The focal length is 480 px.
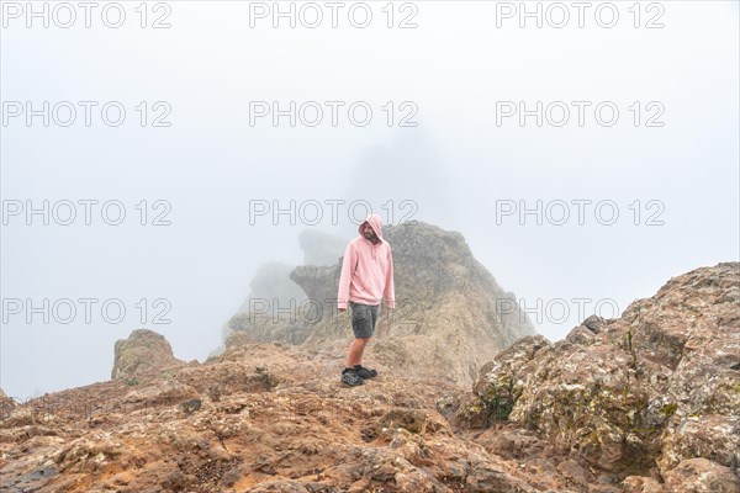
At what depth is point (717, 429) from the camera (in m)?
6.15

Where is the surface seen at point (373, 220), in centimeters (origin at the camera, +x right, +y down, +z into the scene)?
(7, -61, 1098)

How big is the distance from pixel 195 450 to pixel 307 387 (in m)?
5.20

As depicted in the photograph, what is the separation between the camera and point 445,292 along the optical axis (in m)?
43.8

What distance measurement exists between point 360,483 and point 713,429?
4648 mm

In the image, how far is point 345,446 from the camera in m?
6.23

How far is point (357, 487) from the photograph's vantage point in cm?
528

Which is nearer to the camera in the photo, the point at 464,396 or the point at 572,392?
the point at 572,392

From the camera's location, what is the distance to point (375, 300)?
11.3 meters

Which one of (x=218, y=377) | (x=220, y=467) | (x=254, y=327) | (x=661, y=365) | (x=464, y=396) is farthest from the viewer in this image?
(x=254, y=327)

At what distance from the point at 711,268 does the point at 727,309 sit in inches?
109

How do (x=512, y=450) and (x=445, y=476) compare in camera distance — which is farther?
(x=512, y=450)

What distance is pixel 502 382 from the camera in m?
9.76

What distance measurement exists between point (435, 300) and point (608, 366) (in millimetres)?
35517

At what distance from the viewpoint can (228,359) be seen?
66.5 feet

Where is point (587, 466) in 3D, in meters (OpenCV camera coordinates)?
(3.21, 3.25, 7.02)

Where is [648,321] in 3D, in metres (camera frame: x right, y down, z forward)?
(5.45, 1.46, 9.33)

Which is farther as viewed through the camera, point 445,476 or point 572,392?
point 572,392

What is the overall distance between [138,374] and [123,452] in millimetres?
17261

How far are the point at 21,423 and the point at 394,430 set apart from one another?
25.4 ft

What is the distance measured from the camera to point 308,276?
53.1m

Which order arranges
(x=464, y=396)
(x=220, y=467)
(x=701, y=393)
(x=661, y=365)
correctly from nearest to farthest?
(x=220, y=467), (x=701, y=393), (x=661, y=365), (x=464, y=396)

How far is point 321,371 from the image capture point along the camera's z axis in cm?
1794
